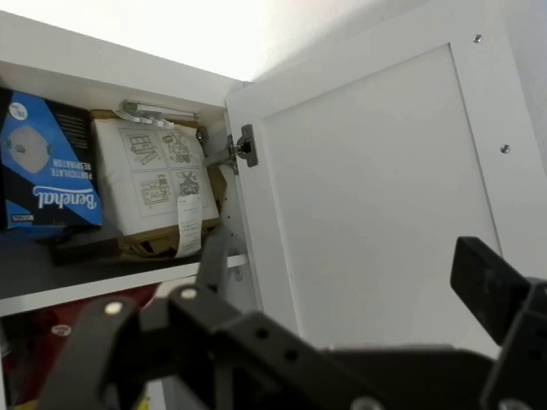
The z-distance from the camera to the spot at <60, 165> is 516 millimetres.
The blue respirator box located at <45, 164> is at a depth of 498 millimetres.
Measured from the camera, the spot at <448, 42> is 491 millimetres away.
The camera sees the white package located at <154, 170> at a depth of 613 millimetres.
